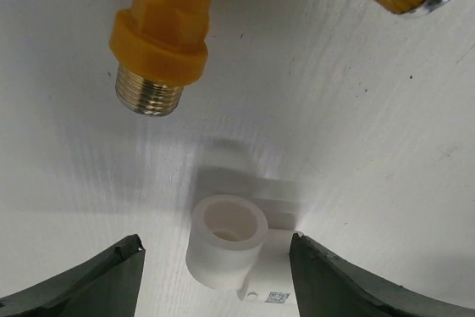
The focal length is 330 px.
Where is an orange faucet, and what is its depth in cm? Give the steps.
Location: (160, 41)
Endpoints: (111, 50), (206, 57)
Size in pixels = sqrt((206 - 111)**2 + (57 - 50)**2) = 95 px
Real size ~ 2.6 cm
Distance from the camera = focal length * real size / size in pixels = 330 * 2.6 / 95 = 9.0 cm
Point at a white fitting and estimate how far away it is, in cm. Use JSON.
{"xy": [225, 246], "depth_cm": 13.0}
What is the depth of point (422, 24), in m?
0.102
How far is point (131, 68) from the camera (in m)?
0.089
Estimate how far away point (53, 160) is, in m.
0.140
